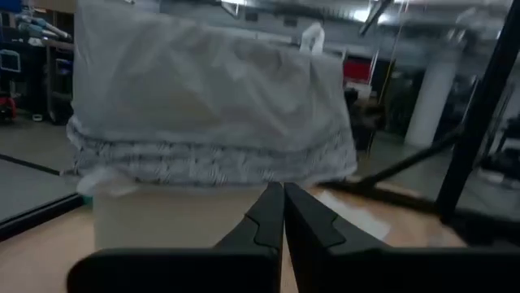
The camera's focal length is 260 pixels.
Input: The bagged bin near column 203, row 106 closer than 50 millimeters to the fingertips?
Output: No
